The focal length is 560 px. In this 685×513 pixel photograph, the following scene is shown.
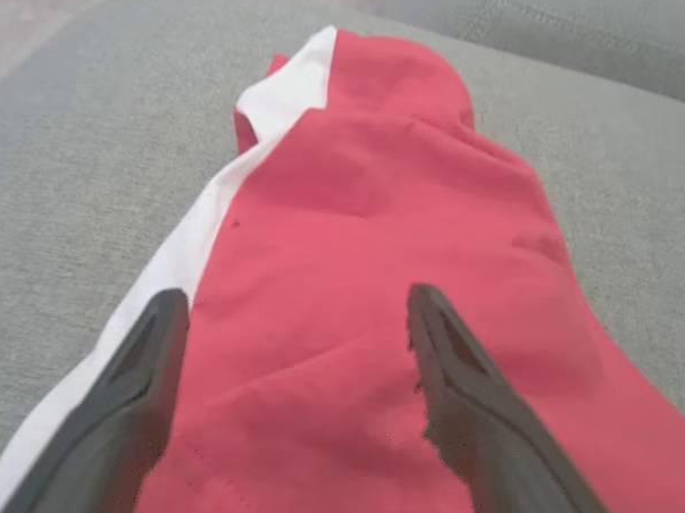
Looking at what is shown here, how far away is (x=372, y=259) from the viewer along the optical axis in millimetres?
149

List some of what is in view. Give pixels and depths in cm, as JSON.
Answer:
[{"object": "garment", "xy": [361, 277], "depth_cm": 14.4}]

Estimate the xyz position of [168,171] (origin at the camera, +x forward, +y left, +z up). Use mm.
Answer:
(215, 69, 34)

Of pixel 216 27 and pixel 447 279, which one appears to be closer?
pixel 447 279

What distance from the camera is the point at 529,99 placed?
29.9 centimetres

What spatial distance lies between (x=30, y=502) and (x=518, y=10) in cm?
50.0

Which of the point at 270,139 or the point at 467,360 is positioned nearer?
the point at 467,360

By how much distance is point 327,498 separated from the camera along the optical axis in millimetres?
113

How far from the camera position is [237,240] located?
15.4 cm

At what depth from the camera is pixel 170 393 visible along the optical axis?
86 millimetres

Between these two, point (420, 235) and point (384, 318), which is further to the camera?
point (420, 235)

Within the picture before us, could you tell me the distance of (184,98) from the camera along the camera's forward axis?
0.807ft

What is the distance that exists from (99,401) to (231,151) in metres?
0.163

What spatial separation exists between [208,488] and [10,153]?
17.2 cm

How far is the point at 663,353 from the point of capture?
200mm

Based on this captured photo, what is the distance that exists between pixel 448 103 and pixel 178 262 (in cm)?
11.0

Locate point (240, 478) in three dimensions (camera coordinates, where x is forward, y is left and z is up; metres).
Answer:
(0.113, 0.021, -0.046)

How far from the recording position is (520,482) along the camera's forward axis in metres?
0.068
